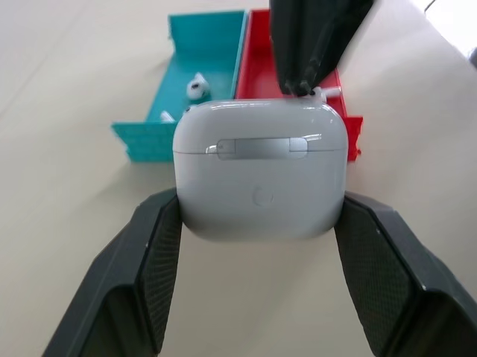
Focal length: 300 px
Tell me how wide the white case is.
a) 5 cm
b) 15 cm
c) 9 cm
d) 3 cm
a)
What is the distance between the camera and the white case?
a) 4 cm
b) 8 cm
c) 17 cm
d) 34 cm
b)
